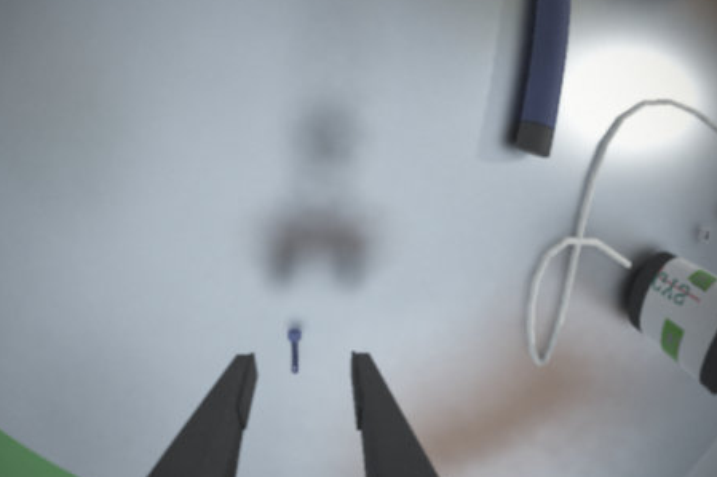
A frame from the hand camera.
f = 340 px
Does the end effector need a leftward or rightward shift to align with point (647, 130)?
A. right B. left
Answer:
A
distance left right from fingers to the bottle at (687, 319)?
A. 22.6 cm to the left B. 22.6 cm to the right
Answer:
B
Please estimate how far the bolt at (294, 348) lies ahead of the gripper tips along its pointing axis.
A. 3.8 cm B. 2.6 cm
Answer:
A
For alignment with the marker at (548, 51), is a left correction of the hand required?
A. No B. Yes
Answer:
A
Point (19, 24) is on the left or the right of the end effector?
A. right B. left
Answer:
B
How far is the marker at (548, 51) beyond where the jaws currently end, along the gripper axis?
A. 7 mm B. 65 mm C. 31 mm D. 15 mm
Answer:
C
